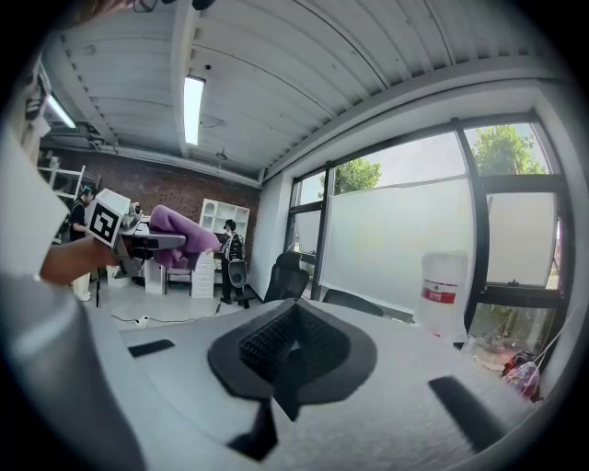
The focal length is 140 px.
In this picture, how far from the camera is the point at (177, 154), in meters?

approx. 2.40 meters

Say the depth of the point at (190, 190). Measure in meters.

approx. 2.58 meters

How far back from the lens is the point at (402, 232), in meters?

approx. 1.19 meters

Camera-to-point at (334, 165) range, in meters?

approx. 2.03 meters

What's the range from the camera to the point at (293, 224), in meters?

approx. 2.75 meters

